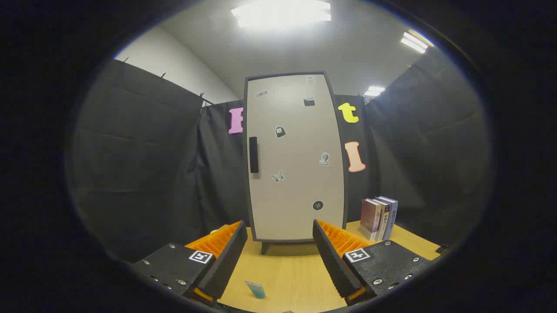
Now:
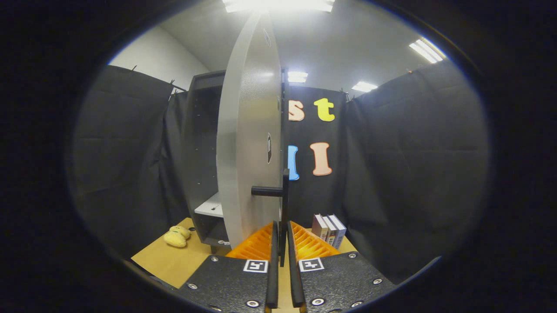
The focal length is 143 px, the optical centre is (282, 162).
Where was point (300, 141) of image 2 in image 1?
hidden
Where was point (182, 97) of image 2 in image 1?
[214, 109]
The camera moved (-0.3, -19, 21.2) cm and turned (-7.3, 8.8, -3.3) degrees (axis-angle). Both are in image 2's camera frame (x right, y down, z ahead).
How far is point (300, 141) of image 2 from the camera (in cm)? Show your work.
Match in image 1: hidden, so can't triangulate
Depth by eye ≈ 114.1 cm
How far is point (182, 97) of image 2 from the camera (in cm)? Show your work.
Match in image 1: (214, 109)
Lens distortion: too large to triangulate
Depth by eye ≈ 101.4 cm
